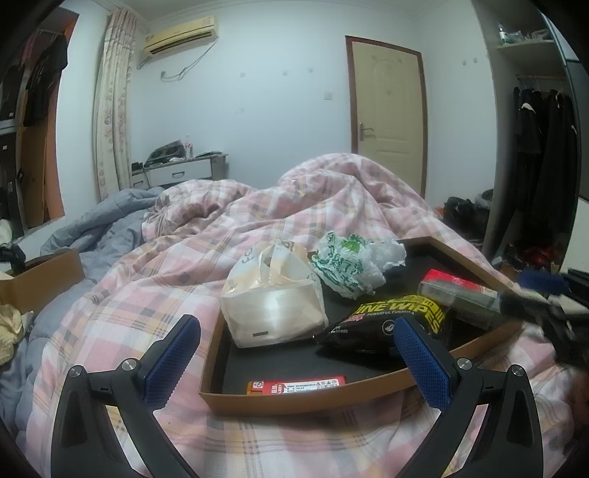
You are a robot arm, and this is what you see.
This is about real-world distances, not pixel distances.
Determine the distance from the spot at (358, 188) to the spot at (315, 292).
Roughly 0.459m in a straight line.

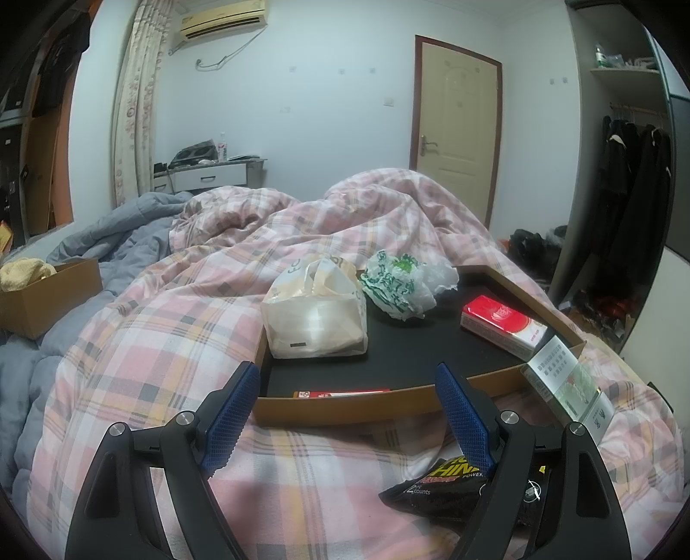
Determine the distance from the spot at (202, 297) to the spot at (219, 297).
Roughly 0.020m in a straight line.

